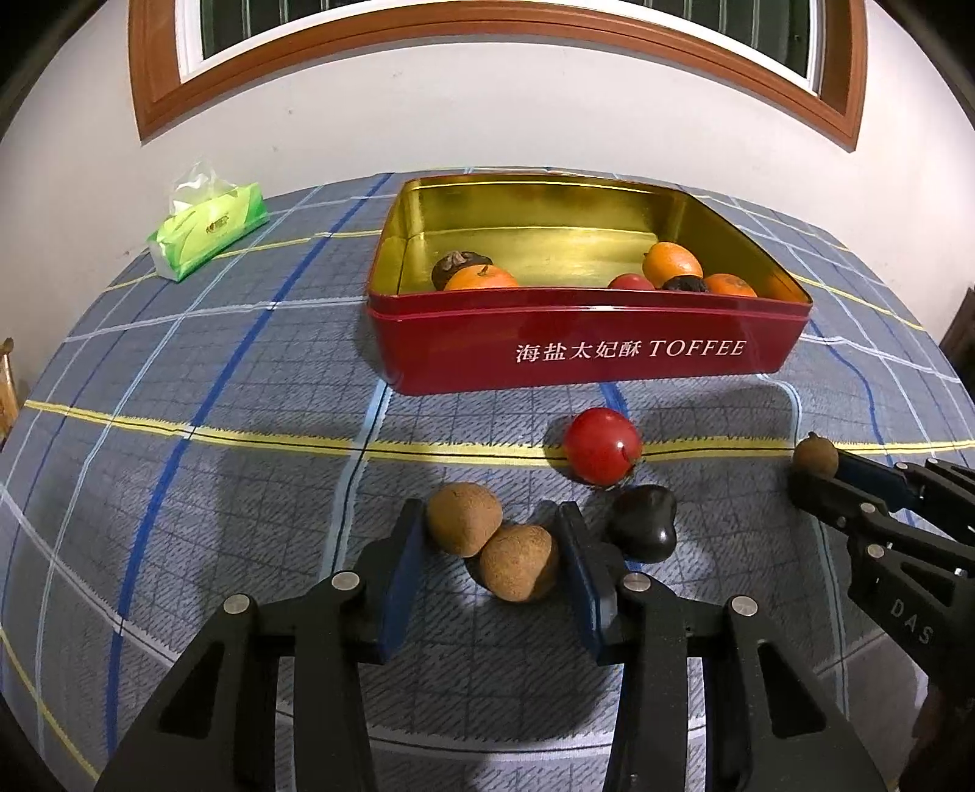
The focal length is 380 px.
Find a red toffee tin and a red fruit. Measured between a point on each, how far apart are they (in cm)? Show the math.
Red toffee tin: at (610, 360), depth ≈ 16.0 cm
Red fruit: at (602, 446), depth ≈ 12.4 cm
Difference in the image plane ≈ 3.8 cm
Depth difference = 16.0 - 12.4 = 3.6 cm
Straight-line distance = √(difference in the image plane² + depth difference²) = √(3.8² + 3.6²) = 5.2 cm
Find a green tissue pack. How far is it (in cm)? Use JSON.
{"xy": [208, 232], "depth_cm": 27.3}
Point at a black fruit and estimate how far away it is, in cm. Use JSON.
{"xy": [645, 523], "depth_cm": 10.8}
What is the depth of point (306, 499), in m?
0.13
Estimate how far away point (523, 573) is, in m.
0.10
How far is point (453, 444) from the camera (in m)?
0.15
